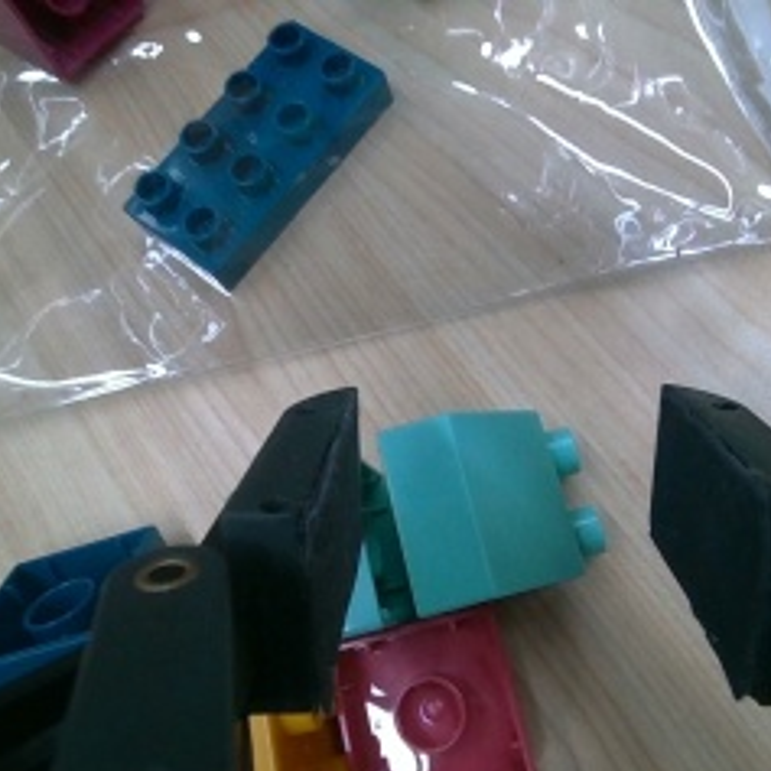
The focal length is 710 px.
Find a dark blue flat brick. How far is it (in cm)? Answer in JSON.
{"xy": [258, 148], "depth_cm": 16.5}
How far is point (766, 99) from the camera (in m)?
0.160
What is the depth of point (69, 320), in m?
0.169
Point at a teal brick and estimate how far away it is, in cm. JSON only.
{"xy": [479, 502], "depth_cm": 11.6}
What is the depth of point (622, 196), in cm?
16.1
